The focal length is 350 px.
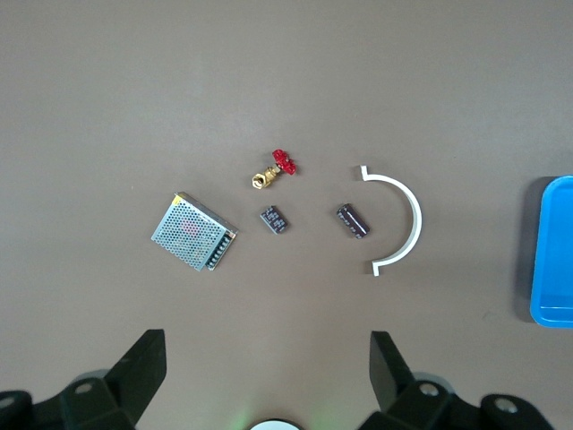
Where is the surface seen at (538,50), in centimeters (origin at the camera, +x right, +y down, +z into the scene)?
(40.5, -27.3, 55.9)

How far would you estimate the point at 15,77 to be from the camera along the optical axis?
2.127 feet

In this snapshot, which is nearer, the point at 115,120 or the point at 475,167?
the point at 475,167

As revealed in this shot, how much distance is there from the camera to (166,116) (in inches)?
24.99

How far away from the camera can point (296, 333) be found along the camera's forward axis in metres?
0.682

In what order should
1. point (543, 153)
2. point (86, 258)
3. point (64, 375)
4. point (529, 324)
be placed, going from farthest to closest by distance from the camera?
point (64, 375)
point (86, 258)
point (529, 324)
point (543, 153)

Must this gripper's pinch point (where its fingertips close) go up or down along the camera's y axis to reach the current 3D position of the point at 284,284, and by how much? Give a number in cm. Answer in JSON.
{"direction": "down", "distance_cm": 6.4}

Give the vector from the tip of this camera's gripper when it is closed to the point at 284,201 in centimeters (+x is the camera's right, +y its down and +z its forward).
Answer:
(0.1, -9.5, 47.7)

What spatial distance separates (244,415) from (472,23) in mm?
845

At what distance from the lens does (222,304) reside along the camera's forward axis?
0.687 metres

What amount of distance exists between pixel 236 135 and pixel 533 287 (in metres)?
0.583

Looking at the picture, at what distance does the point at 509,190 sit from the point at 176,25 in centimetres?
65.1

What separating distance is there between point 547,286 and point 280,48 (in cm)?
63.4

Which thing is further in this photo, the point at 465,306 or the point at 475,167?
the point at 465,306

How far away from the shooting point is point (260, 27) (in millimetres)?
594

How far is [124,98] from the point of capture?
0.636 m

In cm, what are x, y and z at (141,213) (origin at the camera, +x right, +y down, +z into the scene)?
(-28.8, -1.0, 67.1)

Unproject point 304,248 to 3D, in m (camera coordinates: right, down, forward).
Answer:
(0.029, 0.056, 0.652)

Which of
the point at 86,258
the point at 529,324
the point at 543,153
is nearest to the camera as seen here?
the point at 543,153

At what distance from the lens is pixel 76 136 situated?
657mm

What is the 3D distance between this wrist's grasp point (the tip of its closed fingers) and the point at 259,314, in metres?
0.536

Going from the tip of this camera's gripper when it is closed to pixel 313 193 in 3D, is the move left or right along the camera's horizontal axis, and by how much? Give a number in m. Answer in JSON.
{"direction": "right", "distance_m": 0.055}

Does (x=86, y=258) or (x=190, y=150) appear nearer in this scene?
(x=190, y=150)

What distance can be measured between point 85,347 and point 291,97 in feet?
2.186

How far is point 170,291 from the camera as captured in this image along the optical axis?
0.693 meters

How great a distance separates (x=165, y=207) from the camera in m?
0.665

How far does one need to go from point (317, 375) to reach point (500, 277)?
15.54 inches
